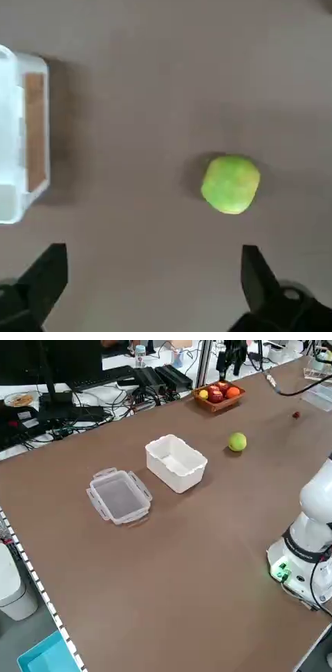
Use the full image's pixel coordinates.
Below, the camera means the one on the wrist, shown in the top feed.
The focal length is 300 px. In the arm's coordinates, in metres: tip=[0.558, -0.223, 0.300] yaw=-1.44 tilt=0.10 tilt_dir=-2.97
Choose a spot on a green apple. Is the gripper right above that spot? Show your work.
Green apple: at (231, 184)
Where the gripper would land: (168, 141)
Offset right in the picture ≈ 0.084 m
Offset up in the picture ≈ -0.044 m
Picture right, in the arm's axes = (cos(yaw), sin(yaw)) = (cos(-1.44), sin(-1.44)) = (0.130, -0.991)
Picture up, in the arm's axes = (-sin(yaw), cos(yaw)) = (0.991, 0.130)
Move = offset right × picture right + offset up × picture up = 0.084 × (0.130, -0.991) + (-0.044) × (0.991, 0.130) = (-0.033, -0.089) m
New position = tip + move = (0.558, -0.223) + (-0.033, -0.089) = (0.525, -0.312) m
Distance to move = √((-0.033)² + (-0.089)²) = 0.095 m
Lined up (within 0.02 m)? 0.095 ≥ 0.02, so no
